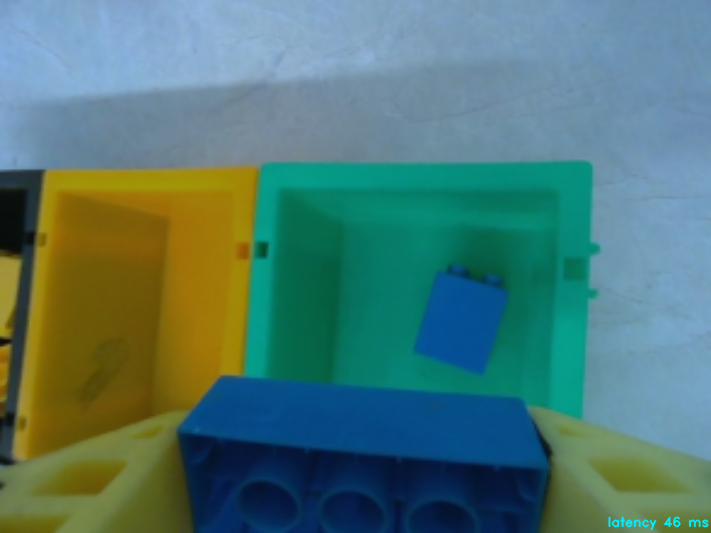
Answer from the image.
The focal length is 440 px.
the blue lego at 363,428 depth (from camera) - 76 millimeters.
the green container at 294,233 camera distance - 185 millimeters.
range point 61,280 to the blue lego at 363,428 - 203 millimeters.
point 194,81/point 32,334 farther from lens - Point 194,81.
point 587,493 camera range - 63 millimeters.
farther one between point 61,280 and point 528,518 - Point 61,280.
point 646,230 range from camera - 199 millimeters.
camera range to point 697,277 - 192 millimeters.
